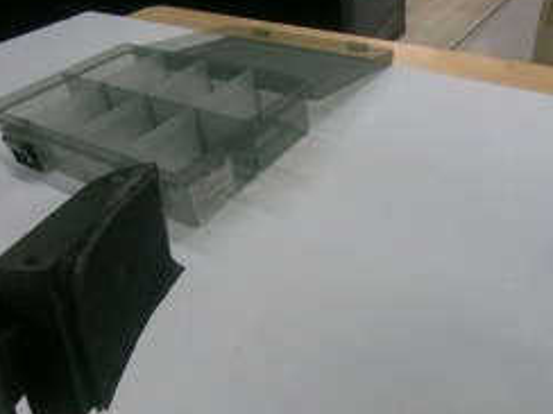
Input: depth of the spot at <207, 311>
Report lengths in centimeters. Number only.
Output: 24.9
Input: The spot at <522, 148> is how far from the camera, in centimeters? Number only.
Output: 31.9
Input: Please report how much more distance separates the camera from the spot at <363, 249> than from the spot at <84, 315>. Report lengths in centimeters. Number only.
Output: 19.6
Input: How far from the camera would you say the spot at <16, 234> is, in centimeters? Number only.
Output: 31.6
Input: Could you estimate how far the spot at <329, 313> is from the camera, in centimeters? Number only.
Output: 23.6
